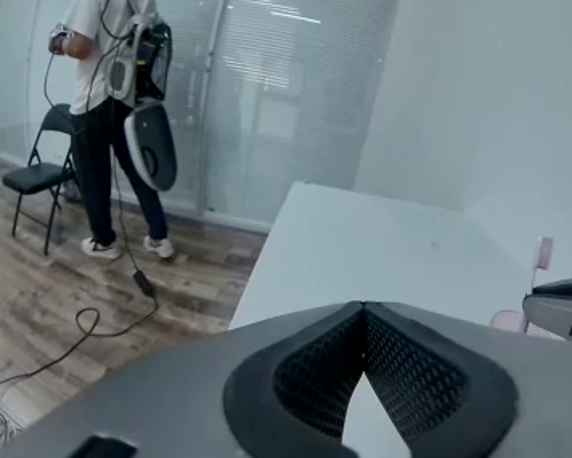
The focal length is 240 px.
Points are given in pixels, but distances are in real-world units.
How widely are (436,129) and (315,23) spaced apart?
1007 millimetres

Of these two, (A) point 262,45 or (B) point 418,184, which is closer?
(B) point 418,184

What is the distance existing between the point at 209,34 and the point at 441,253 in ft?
5.877

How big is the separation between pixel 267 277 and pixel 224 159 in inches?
58.87

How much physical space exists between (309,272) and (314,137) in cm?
131.7

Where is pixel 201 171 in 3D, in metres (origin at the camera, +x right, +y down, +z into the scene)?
(-0.621, -0.399, 1.769)

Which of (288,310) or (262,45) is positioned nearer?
(288,310)

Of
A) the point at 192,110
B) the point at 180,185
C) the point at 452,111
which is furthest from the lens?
the point at 180,185

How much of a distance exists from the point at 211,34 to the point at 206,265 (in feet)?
4.771

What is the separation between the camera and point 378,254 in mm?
454

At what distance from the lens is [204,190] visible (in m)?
1.846

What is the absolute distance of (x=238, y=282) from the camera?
56.54 inches

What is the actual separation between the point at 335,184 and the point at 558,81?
55.43 inches

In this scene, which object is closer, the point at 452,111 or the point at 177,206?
the point at 452,111

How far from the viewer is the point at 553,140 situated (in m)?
0.322

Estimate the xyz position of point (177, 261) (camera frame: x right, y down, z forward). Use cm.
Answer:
(-65.8, 20.2, 152.2)

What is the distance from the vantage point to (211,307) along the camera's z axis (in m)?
1.259

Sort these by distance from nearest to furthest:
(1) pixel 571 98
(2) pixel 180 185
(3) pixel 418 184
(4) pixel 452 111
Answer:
(1) pixel 571 98 → (4) pixel 452 111 → (3) pixel 418 184 → (2) pixel 180 185

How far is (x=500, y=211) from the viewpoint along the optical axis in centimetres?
52.6

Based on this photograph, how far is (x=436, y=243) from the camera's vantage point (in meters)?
0.505

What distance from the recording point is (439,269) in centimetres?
41.8

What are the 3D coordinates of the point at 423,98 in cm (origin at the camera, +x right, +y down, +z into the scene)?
(81.5, -80.0, 117.9)

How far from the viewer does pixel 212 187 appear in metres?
1.820
